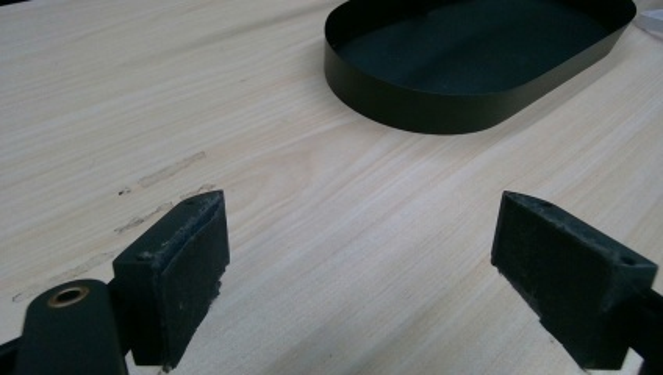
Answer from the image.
**Question:** Kindly provide the distance between the point at (610, 36) and the black oval tray at (437, 110). I need it in millimeters. Leave out the unit.
**Answer:** 175

**Question:** Kindly provide the distance between the point at (646, 163) and the point at (458, 199). I need it in millimeters. Leave out the unit.
**Answer:** 129

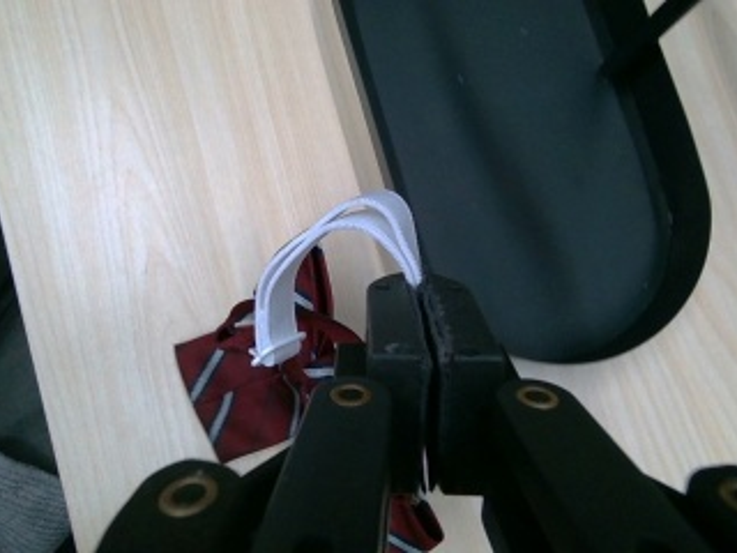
**Question:** Kindly provide the distance between the point at (33, 524) and the point at (632, 33). I need it in millimeters. Leave out the unit.
**Answer:** 474

**Question:** Kindly provide the distance between the point at (530, 238) and the black oval tray at (521, 150). I need it in millimeters. Leave out the unit.
**Answer:** 49

